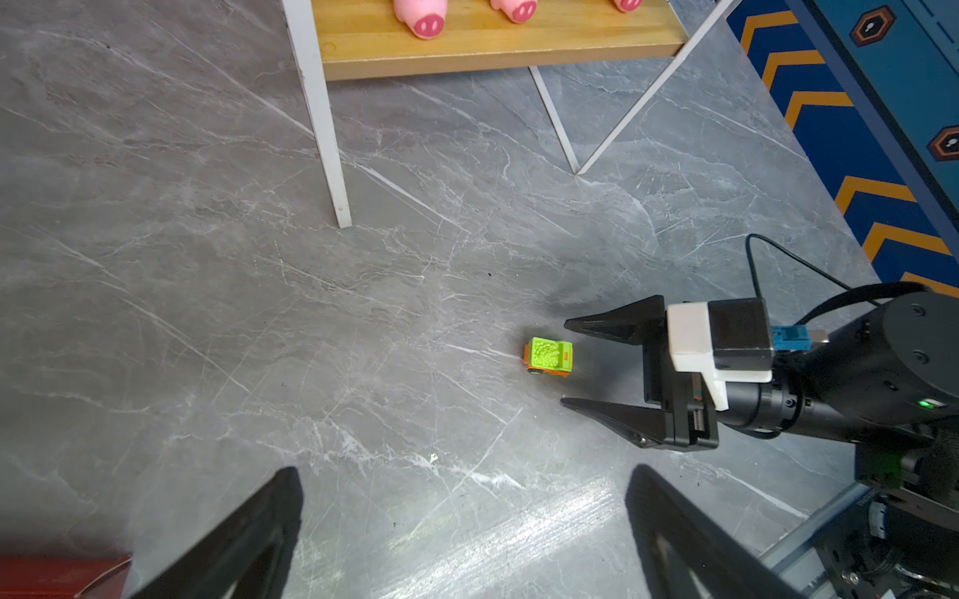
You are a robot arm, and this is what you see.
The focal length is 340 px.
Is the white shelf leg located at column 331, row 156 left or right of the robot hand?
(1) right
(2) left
2
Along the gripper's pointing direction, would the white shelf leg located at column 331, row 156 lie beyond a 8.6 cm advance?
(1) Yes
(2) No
1
